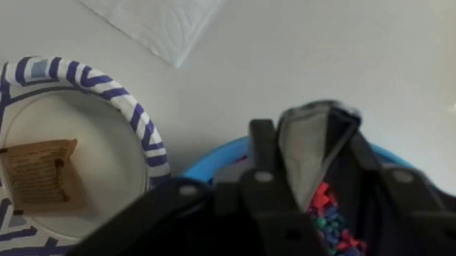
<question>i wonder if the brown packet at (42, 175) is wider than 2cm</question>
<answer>Yep</answer>
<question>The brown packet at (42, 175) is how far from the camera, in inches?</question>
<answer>13.2in</answer>
